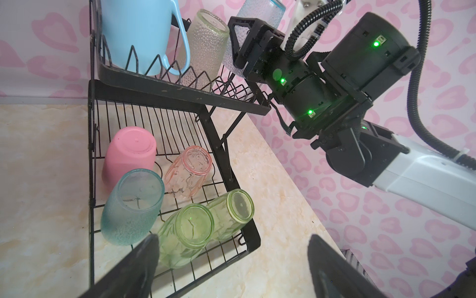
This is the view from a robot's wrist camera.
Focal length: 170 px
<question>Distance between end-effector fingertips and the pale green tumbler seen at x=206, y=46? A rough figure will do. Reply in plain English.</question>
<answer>The distance from the fingertips to the pale green tumbler seen at x=206, y=46 is 26 cm.</answer>
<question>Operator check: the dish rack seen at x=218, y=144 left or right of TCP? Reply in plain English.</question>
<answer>To line up with the dish rack seen at x=218, y=144, the gripper must shift left.</answer>
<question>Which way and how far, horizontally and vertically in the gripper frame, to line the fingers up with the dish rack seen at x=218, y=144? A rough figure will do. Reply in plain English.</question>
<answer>The sideways and vertical offset from the gripper's axis to the dish rack seen at x=218, y=144 is 3 cm to the left and 11 cm down.</answer>
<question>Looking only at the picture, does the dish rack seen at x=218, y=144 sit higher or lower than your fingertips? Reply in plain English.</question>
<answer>The dish rack seen at x=218, y=144 is higher in the picture.</answer>
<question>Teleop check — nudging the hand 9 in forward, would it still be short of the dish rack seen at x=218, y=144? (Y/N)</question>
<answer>Y</answer>
